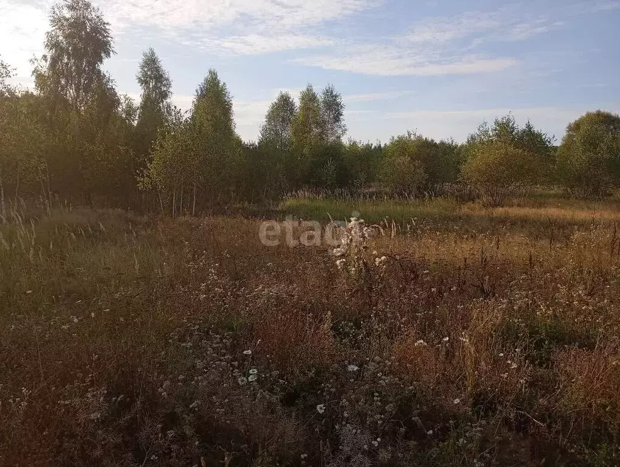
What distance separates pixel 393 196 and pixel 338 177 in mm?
6718

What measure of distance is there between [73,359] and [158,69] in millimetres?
35134

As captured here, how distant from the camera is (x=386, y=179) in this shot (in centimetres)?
2856

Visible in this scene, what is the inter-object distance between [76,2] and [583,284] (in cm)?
3015

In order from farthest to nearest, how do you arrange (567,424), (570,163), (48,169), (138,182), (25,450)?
(570,163), (138,182), (48,169), (567,424), (25,450)

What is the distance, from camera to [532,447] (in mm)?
3076

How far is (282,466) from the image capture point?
2820 millimetres

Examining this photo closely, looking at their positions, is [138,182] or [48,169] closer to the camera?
[48,169]

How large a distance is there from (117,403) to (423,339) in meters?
2.95

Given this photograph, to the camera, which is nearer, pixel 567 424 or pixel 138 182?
pixel 567 424

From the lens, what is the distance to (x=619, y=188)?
29.5m

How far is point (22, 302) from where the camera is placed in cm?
519

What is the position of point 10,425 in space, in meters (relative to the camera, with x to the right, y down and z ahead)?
(-2.03, 1.30, 2.80)

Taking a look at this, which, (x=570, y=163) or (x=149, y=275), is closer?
(x=149, y=275)

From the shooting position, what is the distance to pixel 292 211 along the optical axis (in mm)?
19672

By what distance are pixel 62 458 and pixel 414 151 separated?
29682 mm

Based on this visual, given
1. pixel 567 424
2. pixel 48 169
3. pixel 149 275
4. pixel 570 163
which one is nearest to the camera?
pixel 567 424

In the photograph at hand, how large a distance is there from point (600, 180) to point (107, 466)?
111 feet

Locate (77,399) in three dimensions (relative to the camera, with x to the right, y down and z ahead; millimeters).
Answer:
(-1637, 1166, 2912)

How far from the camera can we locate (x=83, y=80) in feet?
82.9

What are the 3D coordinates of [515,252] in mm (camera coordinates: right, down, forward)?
(3876, 349, 7793)

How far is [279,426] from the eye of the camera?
298 centimetres

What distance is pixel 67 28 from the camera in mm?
24719
